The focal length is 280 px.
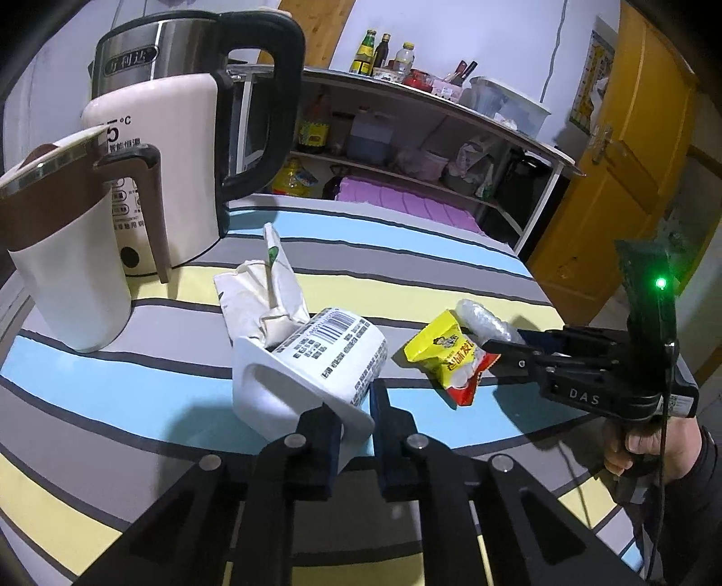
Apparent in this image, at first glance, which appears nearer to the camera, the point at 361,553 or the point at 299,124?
the point at 361,553

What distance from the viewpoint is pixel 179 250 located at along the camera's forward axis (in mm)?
193

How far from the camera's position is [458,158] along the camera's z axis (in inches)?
35.27

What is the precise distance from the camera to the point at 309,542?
3.76 inches

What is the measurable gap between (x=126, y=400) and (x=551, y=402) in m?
0.31

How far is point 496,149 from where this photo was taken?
3.173 ft

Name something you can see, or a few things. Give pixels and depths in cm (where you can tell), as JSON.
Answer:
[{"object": "crumpled white paper bag", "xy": [264, 293]}, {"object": "white plastic cup", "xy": [312, 369], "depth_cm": 10.0}, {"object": "yellow door", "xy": [632, 180]}, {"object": "wrap", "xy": [485, 322], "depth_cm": 20.6}]

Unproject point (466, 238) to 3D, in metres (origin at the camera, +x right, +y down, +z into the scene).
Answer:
(0.149, -0.105, 0.349)

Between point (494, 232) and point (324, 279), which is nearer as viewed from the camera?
point (324, 279)

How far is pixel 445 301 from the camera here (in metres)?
0.24

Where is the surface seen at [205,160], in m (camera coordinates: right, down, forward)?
(-0.120, -0.122, 0.170)

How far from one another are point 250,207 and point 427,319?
22.7 cm

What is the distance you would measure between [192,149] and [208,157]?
0.02 m

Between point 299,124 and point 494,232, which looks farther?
point 494,232

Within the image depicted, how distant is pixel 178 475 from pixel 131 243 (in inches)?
6.98

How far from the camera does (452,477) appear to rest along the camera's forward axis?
6.1cm

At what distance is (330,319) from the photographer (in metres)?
0.13

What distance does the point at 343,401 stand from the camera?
0.303 feet
